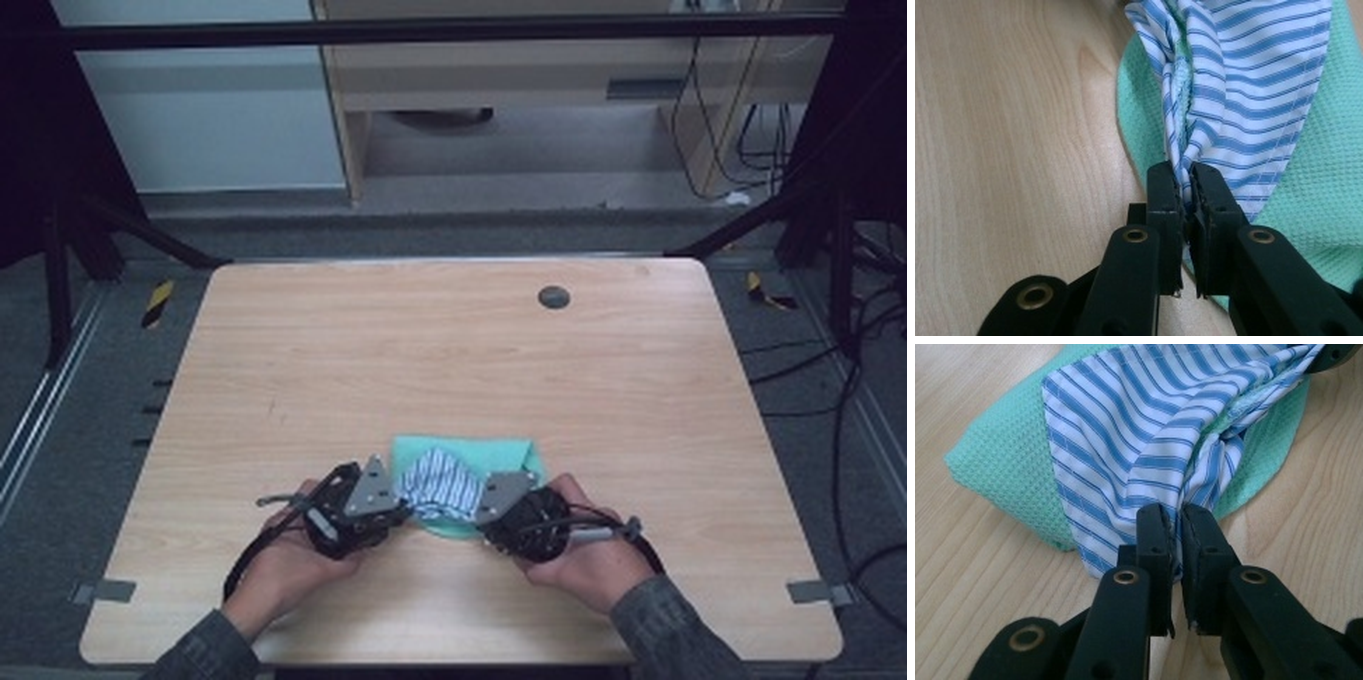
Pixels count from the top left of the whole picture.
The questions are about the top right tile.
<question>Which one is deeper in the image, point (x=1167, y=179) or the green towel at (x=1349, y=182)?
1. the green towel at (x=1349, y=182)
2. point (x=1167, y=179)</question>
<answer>1</answer>
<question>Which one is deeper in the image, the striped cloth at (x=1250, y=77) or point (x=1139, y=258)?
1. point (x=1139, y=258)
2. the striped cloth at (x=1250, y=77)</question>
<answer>2</answer>
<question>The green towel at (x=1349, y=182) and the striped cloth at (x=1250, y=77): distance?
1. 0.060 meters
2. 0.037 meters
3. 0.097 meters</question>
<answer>1</answer>
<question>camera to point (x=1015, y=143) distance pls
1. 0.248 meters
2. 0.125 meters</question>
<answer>2</answer>
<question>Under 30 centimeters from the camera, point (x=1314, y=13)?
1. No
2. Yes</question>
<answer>2</answer>
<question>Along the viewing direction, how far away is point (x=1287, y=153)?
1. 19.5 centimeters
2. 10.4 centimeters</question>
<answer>2</answer>
